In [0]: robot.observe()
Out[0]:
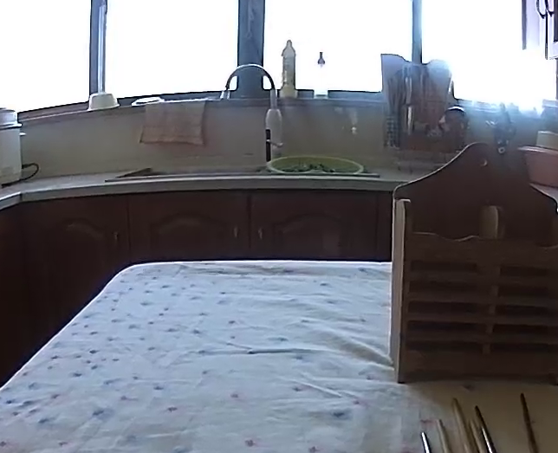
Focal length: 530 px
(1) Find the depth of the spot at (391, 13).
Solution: 2.08 meters from the camera.
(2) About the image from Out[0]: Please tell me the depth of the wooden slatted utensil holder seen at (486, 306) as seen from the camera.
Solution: Close to 0.37 meters.
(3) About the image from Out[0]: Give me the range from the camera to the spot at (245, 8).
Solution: Maybe 2.09 meters.
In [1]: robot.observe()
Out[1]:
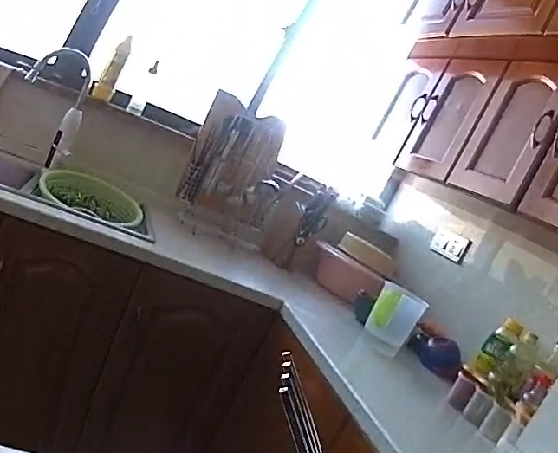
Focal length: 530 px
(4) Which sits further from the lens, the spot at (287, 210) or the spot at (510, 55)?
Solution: Probably the spot at (287, 210).
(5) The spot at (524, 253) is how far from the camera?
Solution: 1.41 meters or so.
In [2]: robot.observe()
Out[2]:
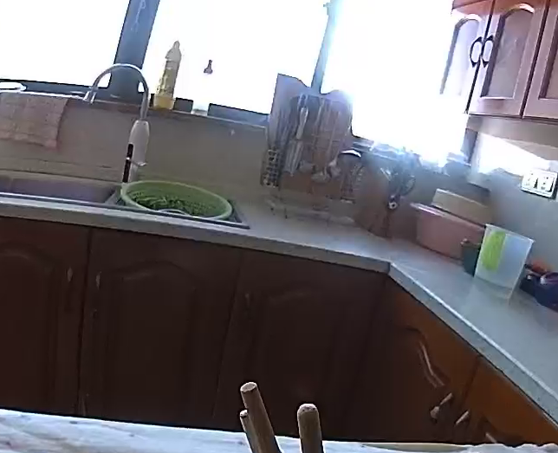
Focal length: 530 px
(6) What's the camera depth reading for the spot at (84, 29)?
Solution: I'd say 1.74 meters.
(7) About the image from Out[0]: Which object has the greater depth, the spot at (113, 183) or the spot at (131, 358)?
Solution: The farther one is the spot at (113, 183).
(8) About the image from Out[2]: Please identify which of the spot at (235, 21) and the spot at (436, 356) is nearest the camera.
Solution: The spot at (436, 356), I think.
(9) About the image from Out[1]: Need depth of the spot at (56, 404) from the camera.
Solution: I'd say 1.21 meters.
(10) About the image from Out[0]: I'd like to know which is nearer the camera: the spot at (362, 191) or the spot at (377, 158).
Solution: The spot at (362, 191) is closer to the camera.
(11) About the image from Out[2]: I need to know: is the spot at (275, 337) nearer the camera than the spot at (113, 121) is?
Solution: yes
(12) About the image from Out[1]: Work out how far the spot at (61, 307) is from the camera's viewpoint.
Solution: About 1.17 meters from the camera.
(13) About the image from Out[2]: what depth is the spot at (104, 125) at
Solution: It's 1.62 meters away.
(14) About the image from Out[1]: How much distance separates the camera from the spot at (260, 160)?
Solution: 1.60 meters or so.
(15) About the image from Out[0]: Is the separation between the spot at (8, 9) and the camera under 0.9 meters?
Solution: no
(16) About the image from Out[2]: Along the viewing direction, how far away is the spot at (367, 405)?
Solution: The depth is 1.23 meters.
